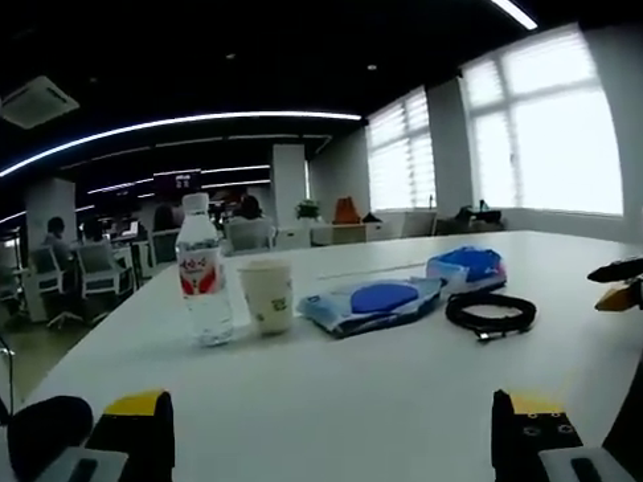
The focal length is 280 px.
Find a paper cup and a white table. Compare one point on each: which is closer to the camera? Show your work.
Paper cup: pixel (270, 297), depth ~ 31.4 cm
White table: pixel (357, 405), depth ~ 19.5 cm
Depths: 19.5 < 31.4
Answer: white table
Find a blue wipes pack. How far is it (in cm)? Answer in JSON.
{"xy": [371, 303], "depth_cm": 37.2}
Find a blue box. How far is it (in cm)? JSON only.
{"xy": [471, 268], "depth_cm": 42.7}
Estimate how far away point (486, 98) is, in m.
2.461
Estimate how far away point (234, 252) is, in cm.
288.9
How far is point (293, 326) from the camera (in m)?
0.359
